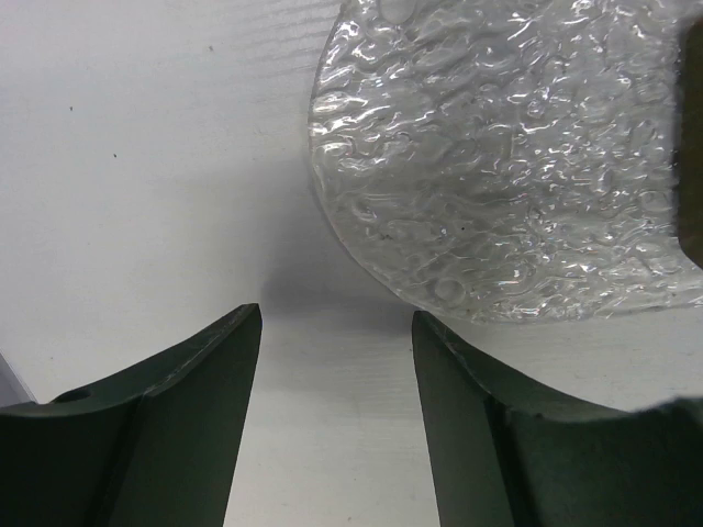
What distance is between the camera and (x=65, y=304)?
0.17 meters

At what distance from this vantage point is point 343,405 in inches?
6.84

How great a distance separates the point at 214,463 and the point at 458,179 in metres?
0.10

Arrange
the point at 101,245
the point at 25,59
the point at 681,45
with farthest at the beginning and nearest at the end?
the point at 101,245
the point at 25,59
the point at 681,45

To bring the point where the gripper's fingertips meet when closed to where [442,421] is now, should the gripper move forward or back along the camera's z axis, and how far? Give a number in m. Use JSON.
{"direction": "back", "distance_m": 0.048}

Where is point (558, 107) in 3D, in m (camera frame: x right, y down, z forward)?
(0.054, -0.041, 0.110)

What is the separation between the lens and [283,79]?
11.9 centimetres

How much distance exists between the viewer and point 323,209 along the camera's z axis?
0.442 ft

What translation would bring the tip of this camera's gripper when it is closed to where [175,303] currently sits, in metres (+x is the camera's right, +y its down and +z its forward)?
(-0.061, -0.004, 0.014)

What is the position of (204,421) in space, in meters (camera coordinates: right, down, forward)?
(-0.033, 0.034, 0.097)

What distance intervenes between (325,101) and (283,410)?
0.12m

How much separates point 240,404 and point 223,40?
103 mm

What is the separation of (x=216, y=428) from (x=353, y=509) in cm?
13.1

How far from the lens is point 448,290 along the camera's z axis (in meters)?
0.14

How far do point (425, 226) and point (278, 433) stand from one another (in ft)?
0.38

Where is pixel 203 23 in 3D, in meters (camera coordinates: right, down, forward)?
(-0.039, -0.066, 0.116)

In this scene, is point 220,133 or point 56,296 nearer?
point 220,133

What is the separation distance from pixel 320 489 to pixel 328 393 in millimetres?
62

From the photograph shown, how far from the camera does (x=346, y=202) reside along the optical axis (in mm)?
132

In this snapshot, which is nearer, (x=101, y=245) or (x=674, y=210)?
(x=674, y=210)

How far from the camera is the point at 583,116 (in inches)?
4.33

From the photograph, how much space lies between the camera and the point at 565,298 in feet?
0.44

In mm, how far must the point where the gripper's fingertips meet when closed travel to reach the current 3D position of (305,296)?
13

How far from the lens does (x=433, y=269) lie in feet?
0.45

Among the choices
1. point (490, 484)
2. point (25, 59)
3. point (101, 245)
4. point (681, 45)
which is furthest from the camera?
point (101, 245)

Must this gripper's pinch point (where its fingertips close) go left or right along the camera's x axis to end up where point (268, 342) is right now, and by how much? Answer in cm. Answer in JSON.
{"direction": "left", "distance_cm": 2.6}

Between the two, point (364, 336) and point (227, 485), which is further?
point (364, 336)
